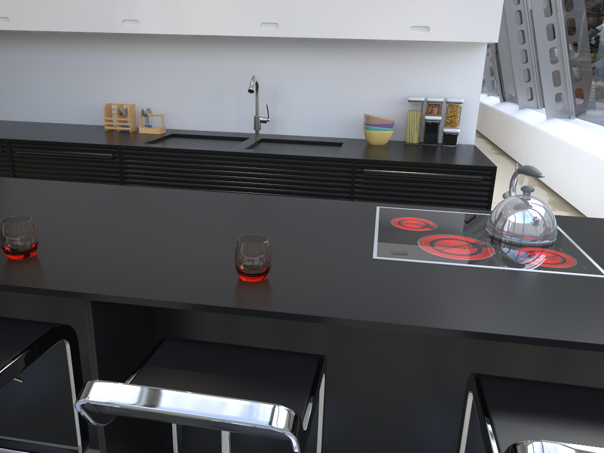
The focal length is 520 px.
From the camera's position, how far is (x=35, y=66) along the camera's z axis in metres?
3.99

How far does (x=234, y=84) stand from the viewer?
380 cm

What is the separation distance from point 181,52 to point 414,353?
305 cm

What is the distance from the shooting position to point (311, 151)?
331 cm

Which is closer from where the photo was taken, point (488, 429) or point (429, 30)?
point (488, 429)

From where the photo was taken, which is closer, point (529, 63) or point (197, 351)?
point (197, 351)

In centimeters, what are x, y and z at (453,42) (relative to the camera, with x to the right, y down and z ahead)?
(95, -115, 327)

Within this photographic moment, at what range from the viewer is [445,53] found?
3.52m

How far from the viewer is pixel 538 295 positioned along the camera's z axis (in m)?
1.29

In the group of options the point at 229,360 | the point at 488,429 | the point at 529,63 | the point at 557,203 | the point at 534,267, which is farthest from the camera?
the point at 529,63

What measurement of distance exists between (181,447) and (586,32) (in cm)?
634

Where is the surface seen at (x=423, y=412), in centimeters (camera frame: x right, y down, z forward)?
(36, 55, 156)

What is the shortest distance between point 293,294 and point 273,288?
0.06m

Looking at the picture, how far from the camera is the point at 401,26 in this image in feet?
10.5

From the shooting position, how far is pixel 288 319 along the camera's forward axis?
1.17m

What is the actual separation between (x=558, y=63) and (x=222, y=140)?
526 centimetres

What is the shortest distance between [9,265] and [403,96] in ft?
9.47

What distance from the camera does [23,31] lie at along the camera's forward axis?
12.3ft

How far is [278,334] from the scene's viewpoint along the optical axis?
1.56 metres

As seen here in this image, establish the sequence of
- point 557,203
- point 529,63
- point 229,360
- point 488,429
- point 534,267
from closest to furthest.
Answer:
point 488,429
point 229,360
point 534,267
point 557,203
point 529,63

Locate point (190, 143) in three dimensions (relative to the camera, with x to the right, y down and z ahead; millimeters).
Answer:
(-738, -547, 3452)

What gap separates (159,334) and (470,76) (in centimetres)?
283
